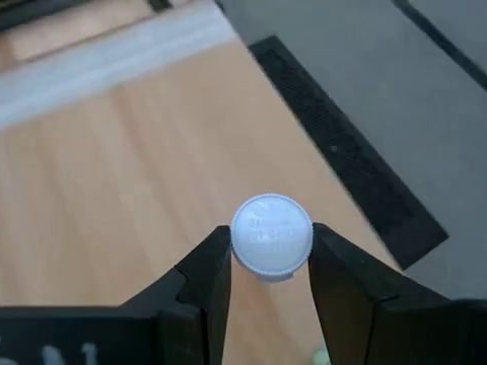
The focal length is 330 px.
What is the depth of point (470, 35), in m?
1.55
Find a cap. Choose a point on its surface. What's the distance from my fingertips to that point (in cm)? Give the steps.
Where the fingertips would meet: at (268, 240), depth ≈ 10.9 cm
Cap: at (273, 223), depth ≈ 10.3 cm
Forward = object depth − fingertip depth = 10.3 − 10.9 = -0.6 cm
Right of the fingertips ≈ 0.1 cm
Down from the fingertips ≈ -0.6 cm
Distance = √(forward² + right² + down²) = √((-0.6)² + 0.1² + (-0.6)²) = 0.9 cm
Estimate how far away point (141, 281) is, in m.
0.17
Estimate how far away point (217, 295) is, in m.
0.08
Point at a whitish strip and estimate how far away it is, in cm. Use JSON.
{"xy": [59, 80], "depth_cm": 22.2}
